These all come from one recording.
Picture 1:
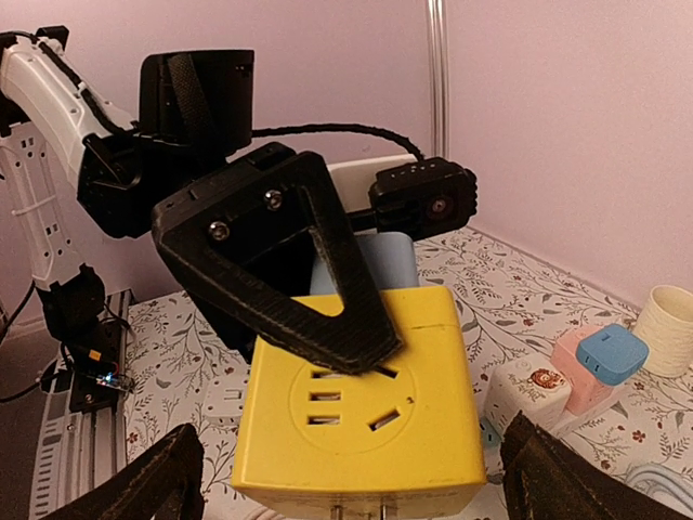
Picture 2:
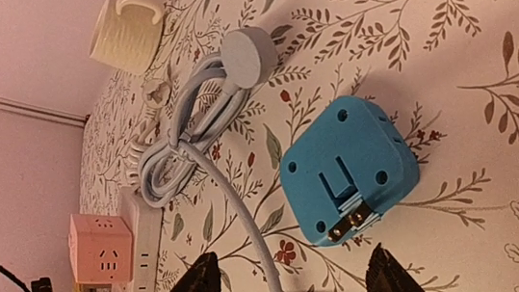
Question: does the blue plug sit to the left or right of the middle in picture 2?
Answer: right

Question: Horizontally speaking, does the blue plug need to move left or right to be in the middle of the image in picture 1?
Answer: left

